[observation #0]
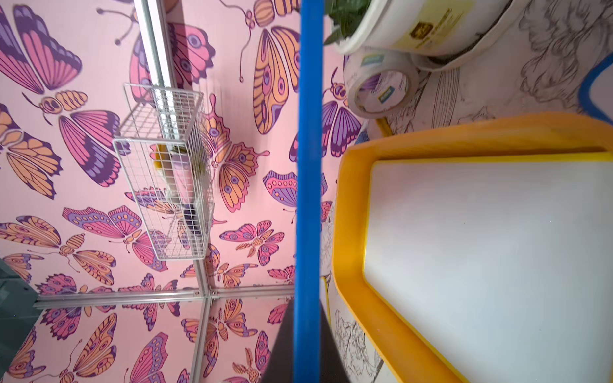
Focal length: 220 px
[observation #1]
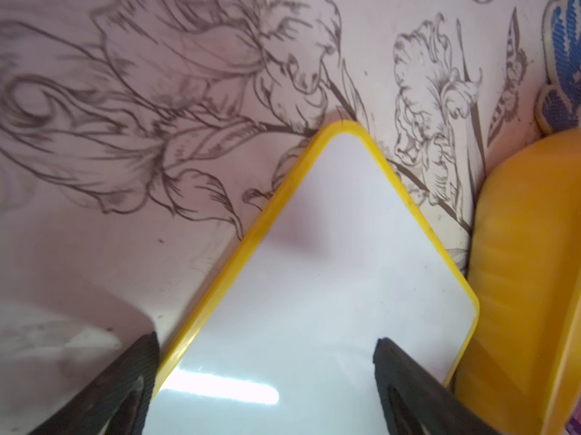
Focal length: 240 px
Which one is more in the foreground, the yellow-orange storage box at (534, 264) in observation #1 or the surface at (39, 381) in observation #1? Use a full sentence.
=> Of the yellow-orange storage box at (534, 264) in observation #1 and the surface at (39, 381) in observation #1, the one in front from the camera's view is the surface at (39, 381) in observation #1.
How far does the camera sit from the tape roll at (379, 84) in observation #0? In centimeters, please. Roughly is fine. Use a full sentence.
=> The scene depth at the tape roll at (379, 84) in observation #0 is 39 centimeters.
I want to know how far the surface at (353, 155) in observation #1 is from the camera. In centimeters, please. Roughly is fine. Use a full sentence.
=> The distance between the lens and the surface at (353, 155) in observation #1 is 13 centimeters.
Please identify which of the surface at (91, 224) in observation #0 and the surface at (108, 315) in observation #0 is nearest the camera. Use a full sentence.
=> Between the surface at (91, 224) in observation #0 and the surface at (108, 315) in observation #0, the one more in the foreground is the surface at (91, 224) in observation #0.
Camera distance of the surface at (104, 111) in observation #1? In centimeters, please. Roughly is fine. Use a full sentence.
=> The camera sees the surface at (104, 111) in observation #1 at a depth of 7 centimeters.
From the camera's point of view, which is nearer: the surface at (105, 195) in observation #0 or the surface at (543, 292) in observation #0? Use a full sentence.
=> Of the surface at (105, 195) in observation #0 and the surface at (543, 292) in observation #0, the one in front from the camera's view is the surface at (543, 292) in observation #0.
